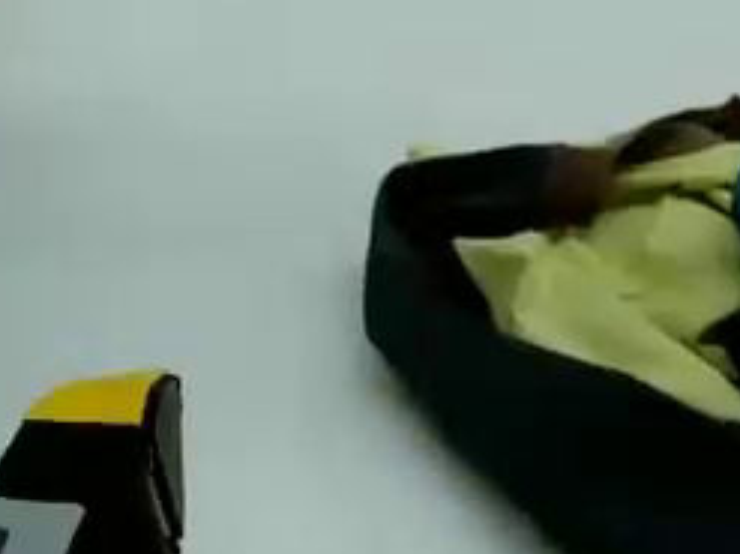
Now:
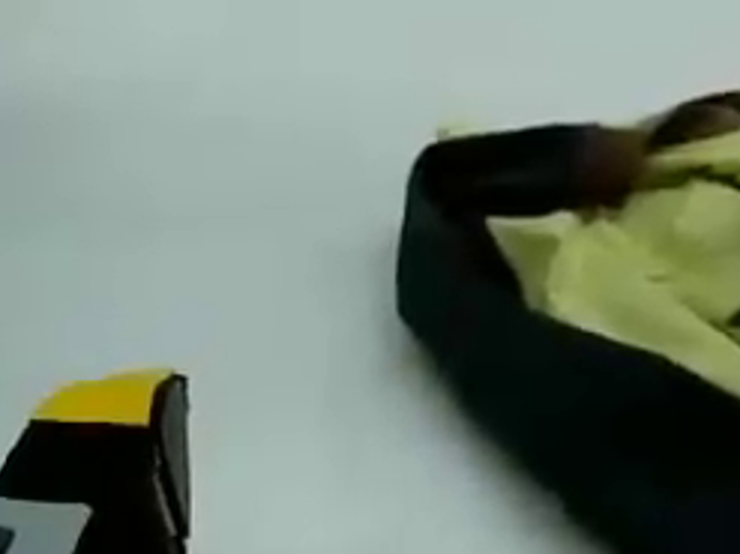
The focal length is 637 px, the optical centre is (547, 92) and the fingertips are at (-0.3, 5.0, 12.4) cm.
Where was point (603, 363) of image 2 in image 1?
[572, 383]
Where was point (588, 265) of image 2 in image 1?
[557, 284]
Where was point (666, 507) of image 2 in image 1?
[637, 525]
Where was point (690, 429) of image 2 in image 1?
[660, 447]
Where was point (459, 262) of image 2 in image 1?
[423, 285]
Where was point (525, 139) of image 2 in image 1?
[491, 160]
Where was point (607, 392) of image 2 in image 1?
[575, 413]
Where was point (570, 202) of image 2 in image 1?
[538, 222]
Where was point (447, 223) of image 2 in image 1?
[412, 247]
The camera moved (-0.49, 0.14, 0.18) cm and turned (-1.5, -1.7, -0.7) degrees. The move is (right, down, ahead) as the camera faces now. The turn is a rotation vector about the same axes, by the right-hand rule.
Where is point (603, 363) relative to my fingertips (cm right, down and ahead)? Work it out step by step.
Same point in image 1: (572, 383)
Lens distortion: too large to triangulate
Depth ≈ 16.5 cm
Right of the camera ≈ 1.5 cm
Down from the camera ≈ 7.5 cm
From the fingertips = (right, down, depth) - fingertips = (1.5, 7.5, 16.5) - (-0.3, 5.0, 12.4) = (1.8, 2.5, 4.1) cm
Between the fingers? no
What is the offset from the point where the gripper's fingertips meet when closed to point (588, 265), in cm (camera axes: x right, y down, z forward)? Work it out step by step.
Same point in image 1: (557, 284)
Lens distortion: too large to triangulate
Depth ≈ 22.0 cm
Right of the camera = (x - centre x) * depth / focal length = (588 - 547) * 22.0 / 637 = 1.4 cm
Down from the camera = (y - centre y) * depth / focal length = (265 - 92) * 22.0 / 637 = 6.0 cm
From the fingertips = (right, down, depth) - fingertips = (1.4, 6.0, 22.0) - (-0.3, 5.0, 12.4) = (1.7, 1.0, 9.6) cm
Between the fingers? no
